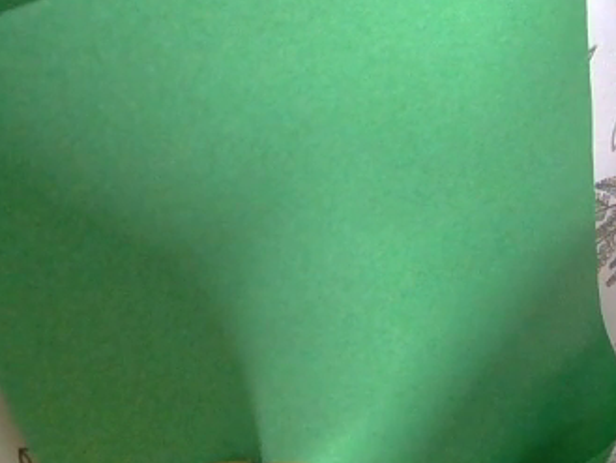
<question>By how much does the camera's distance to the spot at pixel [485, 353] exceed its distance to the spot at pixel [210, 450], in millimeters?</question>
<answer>32 mm</answer>
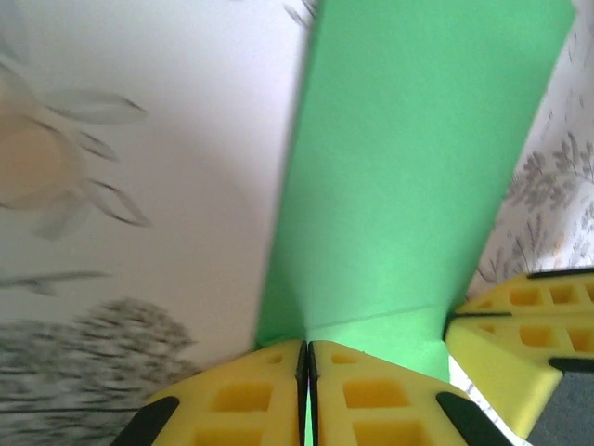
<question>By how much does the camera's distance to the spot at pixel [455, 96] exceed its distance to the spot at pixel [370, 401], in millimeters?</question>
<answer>28 mm</answer>
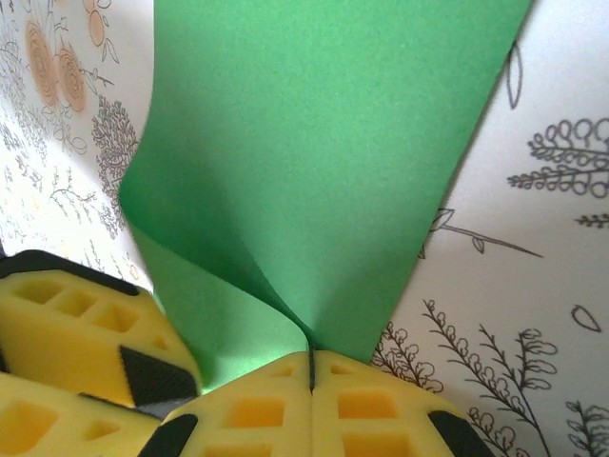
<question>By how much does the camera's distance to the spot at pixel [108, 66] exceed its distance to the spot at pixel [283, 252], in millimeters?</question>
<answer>45 mm</answer>
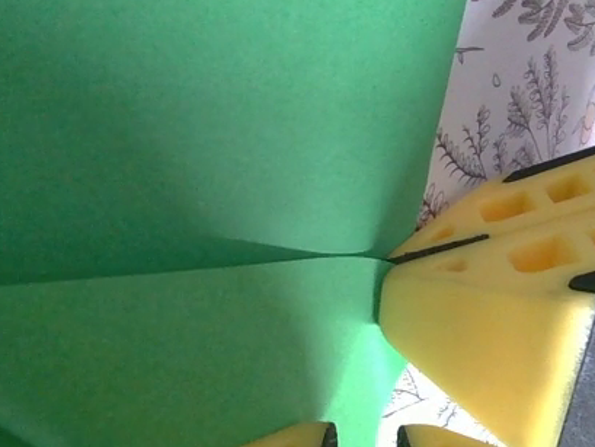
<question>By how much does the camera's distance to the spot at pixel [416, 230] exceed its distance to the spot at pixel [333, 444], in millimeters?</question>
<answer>27 mm</answer>
